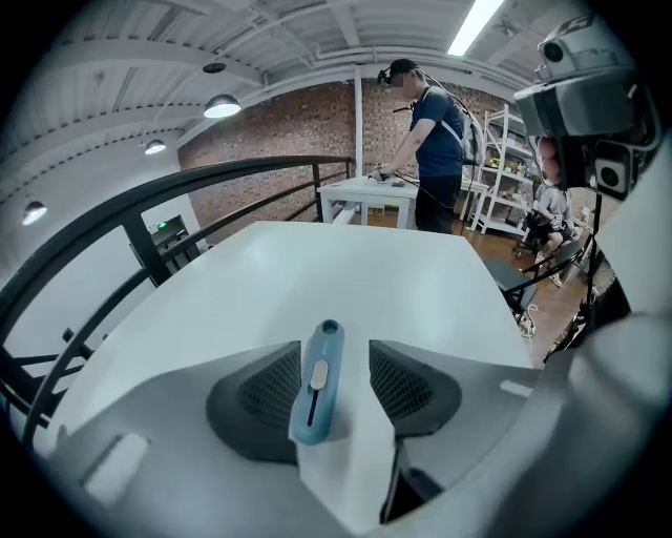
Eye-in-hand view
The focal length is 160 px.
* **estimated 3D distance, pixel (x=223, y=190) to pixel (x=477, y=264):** 541.1 centimeters.
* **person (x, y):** (x=436, y=158)
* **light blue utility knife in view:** 1.
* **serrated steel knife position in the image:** Not found.
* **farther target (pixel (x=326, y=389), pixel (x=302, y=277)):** Pixel (x=302, y=277).
